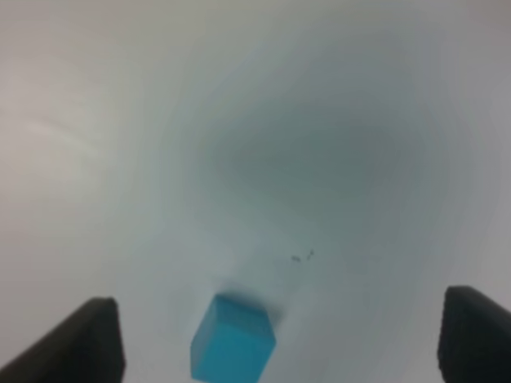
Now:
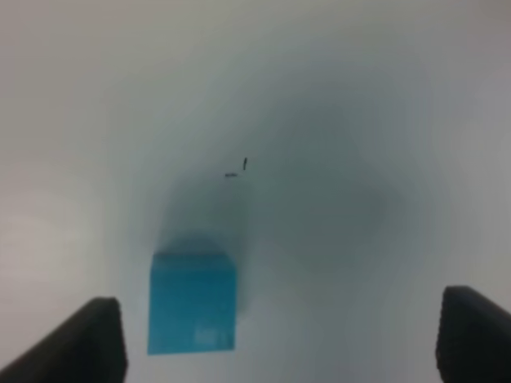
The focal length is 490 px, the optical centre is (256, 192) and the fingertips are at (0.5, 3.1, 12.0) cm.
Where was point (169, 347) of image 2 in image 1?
[208, 380]
